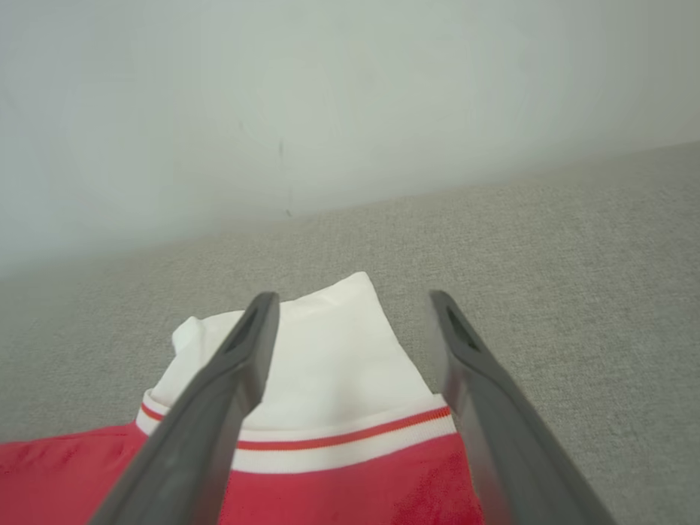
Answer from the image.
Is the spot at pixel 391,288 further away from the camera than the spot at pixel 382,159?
no
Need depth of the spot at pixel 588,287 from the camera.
197 millimetres
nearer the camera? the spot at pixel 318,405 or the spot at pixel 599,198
the spot at pixel 318,405
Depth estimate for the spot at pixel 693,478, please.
129 millimetres
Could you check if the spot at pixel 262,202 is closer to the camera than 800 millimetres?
yes
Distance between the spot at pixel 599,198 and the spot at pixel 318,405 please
234 millimetres
